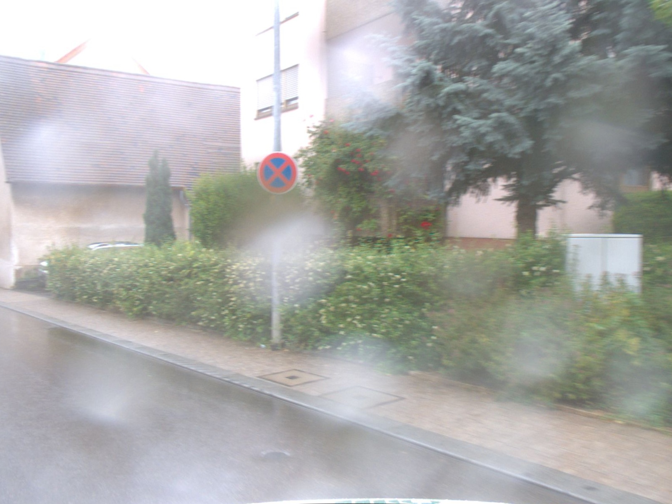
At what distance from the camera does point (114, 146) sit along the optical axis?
97.4 ft

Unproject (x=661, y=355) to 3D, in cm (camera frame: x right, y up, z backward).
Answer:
(277, -84, -570)

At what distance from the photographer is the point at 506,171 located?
34.0 ft

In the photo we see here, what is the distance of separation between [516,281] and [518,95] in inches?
113

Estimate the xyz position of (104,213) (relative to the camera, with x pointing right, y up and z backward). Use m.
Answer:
(-9.68, 1.54, -28.66)

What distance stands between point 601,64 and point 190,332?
8375 millimetres

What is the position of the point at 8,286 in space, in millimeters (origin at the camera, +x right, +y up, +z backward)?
(-13265, -1336, -27798)

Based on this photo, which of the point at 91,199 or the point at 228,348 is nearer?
the point at 228,348

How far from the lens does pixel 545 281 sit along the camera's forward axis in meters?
7.60

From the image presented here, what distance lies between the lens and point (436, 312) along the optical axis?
7305mm

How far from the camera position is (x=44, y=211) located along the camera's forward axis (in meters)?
27.0

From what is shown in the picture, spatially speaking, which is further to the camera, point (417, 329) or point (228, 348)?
point (228, 348)

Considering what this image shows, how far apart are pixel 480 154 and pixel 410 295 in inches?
95.0

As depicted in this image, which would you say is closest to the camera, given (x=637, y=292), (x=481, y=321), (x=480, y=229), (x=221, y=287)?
(x=637, y=292)

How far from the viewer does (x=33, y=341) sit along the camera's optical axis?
27.1m

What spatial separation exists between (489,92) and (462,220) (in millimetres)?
8839

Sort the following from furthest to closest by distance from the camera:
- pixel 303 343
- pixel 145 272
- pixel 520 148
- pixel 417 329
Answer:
pixel 145 272, pixel 303 343, pixel 520 148, pixel 417 329

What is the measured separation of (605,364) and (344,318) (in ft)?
12.5

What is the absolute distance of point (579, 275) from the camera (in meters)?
7.30

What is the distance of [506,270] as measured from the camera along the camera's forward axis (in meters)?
7.55

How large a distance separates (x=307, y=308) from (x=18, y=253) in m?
21.2

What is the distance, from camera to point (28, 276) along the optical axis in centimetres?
2695
